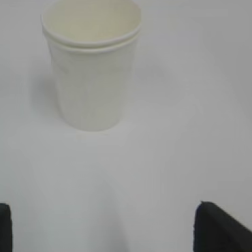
approach-axis distance from the jaw tips to the cup at pixel (94, 61) (m): 0.11
pre-approach TCP alignment for the cup at pixel (94, 61) (m; use signs: + is left and up): 0.00, 0.04
